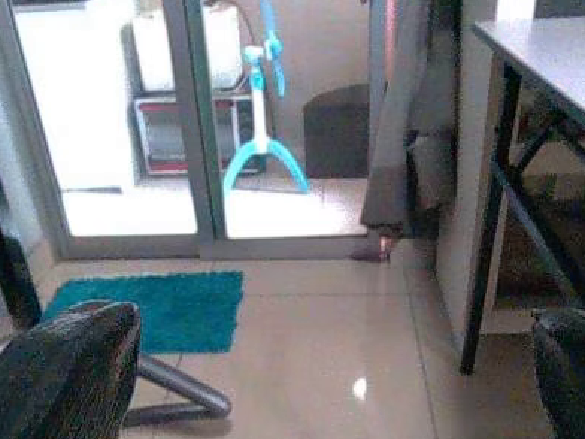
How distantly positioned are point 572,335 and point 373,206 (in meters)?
1.36

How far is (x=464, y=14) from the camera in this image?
119.7 centimetres

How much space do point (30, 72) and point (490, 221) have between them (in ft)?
3.85

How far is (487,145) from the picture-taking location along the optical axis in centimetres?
108.6

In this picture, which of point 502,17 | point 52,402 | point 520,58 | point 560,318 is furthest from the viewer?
point 502,17

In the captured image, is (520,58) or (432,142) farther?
(432,142)

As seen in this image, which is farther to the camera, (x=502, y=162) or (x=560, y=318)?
(x=502, y=162)

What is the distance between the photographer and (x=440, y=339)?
135.0 centimetres

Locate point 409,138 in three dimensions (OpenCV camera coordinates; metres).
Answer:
(0.257, -0.176, 1.357)

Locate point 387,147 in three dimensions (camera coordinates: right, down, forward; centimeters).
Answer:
(21.3, -16.0, 138.7)

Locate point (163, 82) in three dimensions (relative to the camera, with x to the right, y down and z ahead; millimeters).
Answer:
(-321, -337, 1541)

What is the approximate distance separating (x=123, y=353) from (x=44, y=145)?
164.5 centimetres

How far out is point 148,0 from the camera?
1.45m

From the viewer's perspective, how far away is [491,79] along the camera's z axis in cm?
105.5

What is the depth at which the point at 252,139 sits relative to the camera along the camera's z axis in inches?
62.67

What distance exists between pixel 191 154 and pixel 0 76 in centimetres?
49.3

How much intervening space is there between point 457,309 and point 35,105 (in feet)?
3.77

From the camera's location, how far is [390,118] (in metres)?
1.37

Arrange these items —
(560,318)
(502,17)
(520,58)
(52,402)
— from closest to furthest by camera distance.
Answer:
(52,402)
(560,318)
(520,58)
(502,17)

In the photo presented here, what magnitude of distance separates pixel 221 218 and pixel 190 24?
1.654ft

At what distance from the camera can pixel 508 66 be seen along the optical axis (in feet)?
3.01

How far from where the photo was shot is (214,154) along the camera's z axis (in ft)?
5.22

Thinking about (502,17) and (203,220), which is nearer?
(502,17)
